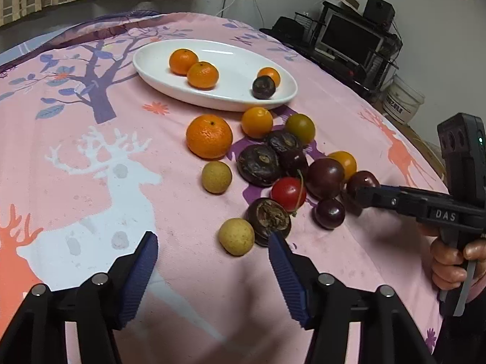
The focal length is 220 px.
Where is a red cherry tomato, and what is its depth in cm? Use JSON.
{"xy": [288, 192], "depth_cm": 17.5}
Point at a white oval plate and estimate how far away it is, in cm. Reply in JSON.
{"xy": [234, 65], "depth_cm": 37.7}
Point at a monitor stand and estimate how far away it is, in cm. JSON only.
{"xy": [333, 56], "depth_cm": 107.2}
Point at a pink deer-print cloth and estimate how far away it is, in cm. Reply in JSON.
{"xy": [90, 178], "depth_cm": 17.0}
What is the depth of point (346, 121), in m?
0.333
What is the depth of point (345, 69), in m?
0.957
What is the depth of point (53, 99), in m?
0.231
